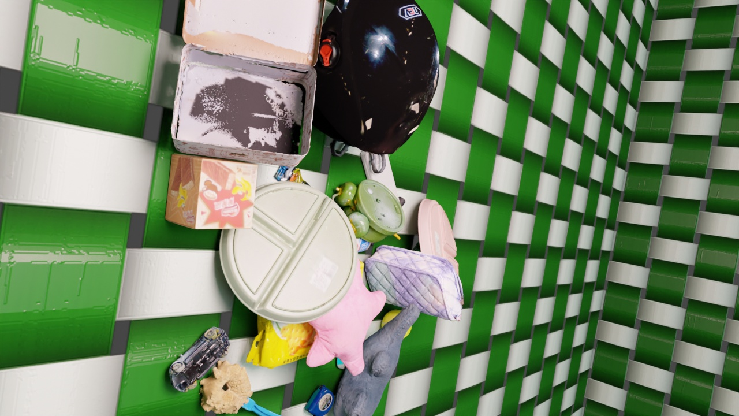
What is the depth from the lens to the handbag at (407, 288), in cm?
106.2
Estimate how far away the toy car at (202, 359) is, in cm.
79.1
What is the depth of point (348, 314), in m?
0.86
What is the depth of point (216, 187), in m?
0.70
